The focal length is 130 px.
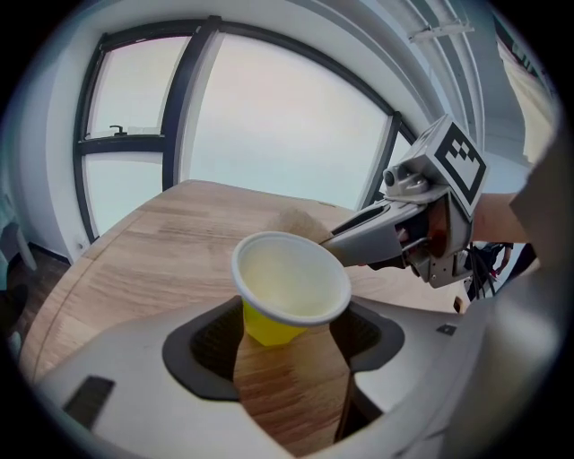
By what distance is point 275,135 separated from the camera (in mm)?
788

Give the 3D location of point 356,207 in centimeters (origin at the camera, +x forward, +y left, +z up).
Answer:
(131.0, -73.5, 18.9)

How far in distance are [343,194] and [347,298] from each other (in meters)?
1.260

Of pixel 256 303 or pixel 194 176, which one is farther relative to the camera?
pixel 194 176

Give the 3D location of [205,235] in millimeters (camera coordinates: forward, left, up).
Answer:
(200, 129, -16)

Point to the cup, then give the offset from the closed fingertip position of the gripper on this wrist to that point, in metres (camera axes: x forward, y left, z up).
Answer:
(290, 288), offset (-0.041, 0.006, 0.020)

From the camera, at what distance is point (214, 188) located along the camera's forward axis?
0.448 metres

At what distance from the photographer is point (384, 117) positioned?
0.920 meters

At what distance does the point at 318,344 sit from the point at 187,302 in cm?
12.7

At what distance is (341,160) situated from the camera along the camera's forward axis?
1.010 m

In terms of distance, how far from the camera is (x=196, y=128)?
0.621m

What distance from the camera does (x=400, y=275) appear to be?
24.0 centimetres

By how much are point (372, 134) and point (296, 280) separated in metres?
1.479

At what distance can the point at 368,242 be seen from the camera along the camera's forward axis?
3.75 inches

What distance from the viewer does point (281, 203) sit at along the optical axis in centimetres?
49.0

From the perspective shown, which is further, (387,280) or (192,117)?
(192,117)

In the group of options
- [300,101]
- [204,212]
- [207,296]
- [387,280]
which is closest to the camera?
[207,296]

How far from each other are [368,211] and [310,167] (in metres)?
0.923
